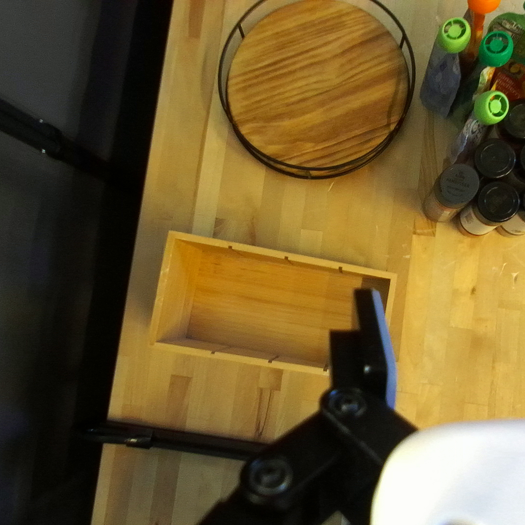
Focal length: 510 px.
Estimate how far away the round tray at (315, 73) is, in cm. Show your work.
True size ≈ 24.9 cm
Edge pixels: (218, 89), (413, 89)
Size in pixels = 413 − 218 = 195 px
Depth = focal length × true size ÷ size in pixels = 510 × 24.9 ÷ 195 = 65.1 cm
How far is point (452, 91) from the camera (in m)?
0.581
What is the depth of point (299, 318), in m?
0.634
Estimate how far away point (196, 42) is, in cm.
68.5
